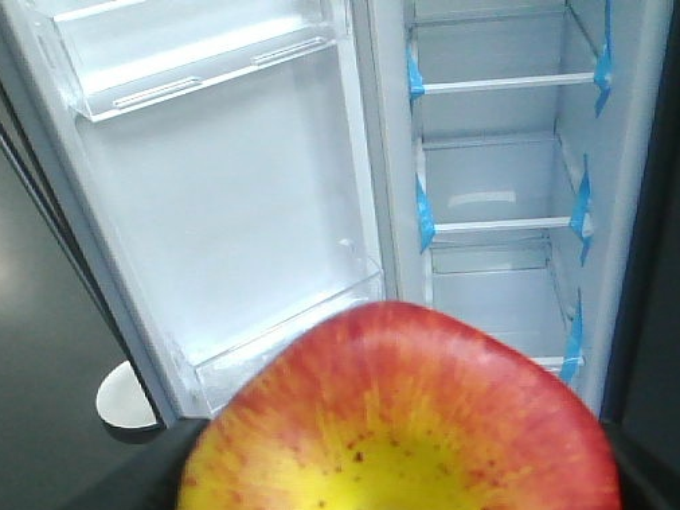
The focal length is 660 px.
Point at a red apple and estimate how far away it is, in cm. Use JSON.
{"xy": [401, 486], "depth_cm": 9.4}
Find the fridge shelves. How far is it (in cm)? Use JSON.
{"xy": [495, 176], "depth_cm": 148.4}
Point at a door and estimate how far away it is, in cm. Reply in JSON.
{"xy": [227, 202], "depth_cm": 76.7}
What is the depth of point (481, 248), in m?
1.597
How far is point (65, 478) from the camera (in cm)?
162.9
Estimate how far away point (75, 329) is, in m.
2.061
